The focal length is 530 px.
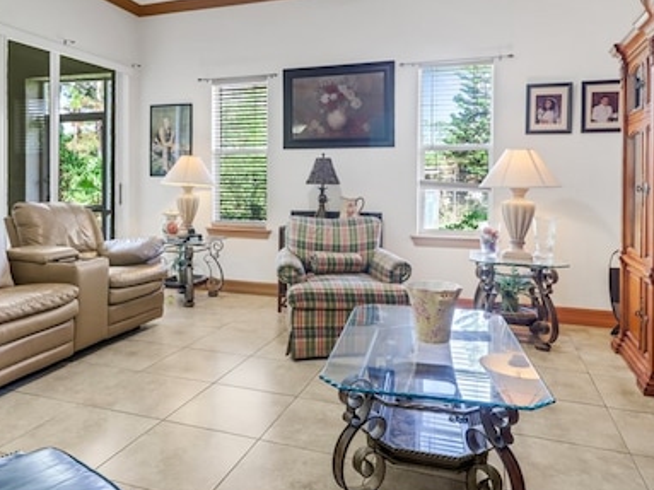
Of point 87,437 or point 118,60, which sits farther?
point 118,60

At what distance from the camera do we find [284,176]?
5178 millimetres

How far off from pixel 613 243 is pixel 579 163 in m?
0.69

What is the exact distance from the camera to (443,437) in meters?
2.27

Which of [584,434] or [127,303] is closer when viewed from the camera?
[584,434]

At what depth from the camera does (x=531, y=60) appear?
14.9ft

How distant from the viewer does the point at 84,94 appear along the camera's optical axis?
489 cm

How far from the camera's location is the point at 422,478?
212 centimetres

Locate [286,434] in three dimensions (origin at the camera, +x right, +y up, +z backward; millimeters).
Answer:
(-197, -847, -2394)

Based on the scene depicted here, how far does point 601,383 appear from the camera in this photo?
3.27m

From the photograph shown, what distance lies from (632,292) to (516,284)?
719mm

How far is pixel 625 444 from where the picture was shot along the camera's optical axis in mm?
2508

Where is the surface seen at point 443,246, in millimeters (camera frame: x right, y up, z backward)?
(996, -6, -4833)

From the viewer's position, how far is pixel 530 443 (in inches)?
97.4

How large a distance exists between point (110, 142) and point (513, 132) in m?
3.88

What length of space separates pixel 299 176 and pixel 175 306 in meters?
1.73

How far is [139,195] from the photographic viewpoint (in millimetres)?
5614

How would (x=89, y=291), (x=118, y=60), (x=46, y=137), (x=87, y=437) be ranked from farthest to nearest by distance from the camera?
(x=118, y=60)
(x=46, y=137)
(x=89, y=291)
(x=87, y=437)

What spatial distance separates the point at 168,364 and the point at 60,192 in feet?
7.92

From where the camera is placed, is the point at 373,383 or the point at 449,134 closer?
the point at 373,383

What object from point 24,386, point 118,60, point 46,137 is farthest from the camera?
point 118,60

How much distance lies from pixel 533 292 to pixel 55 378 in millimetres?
3257

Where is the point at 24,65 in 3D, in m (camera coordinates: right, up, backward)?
(-2.58, 1.53, -4.14)
